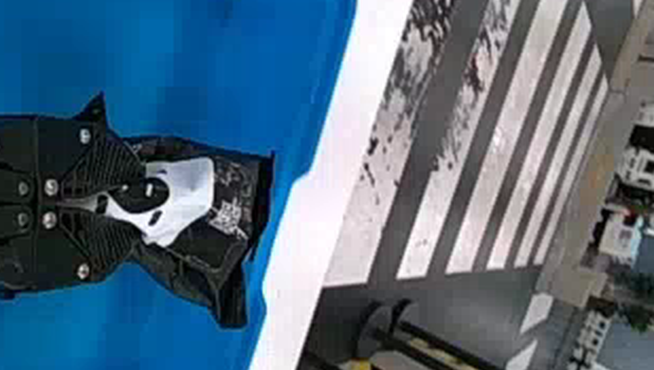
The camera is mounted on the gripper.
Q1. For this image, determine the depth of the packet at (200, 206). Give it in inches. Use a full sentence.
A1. The packet at (200, 206) is at a depth of 7.1 inches.

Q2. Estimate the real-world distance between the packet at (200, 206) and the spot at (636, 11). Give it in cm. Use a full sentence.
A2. As the crow flies, the packet at (200, 206) to the spot at (636, 11) is 669.8 centimetres.

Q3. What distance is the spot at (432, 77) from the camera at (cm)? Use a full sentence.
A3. Looking through the camera, the spot at (432, 77) is about 219.0 centimetres away.

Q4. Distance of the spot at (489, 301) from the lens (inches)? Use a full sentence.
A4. Along the camera's viewing axis, the spot at (489, 301) is 172.8 inches out.

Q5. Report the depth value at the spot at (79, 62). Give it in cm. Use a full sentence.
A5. The depth of the spot at (79, 62) is 22.8 centimetres.

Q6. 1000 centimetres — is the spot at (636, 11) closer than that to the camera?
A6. Yes

